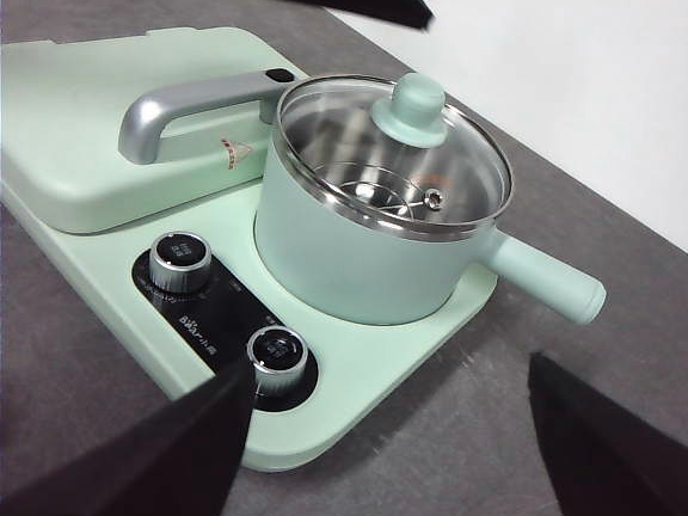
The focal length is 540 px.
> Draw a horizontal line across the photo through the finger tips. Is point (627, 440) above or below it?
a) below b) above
a
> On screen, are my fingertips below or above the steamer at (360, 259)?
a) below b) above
a
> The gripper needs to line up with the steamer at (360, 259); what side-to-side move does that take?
1.9 cm to the left
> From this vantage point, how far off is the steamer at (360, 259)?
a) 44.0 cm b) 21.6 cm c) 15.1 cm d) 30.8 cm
d
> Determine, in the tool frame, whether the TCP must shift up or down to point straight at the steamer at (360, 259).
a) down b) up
a
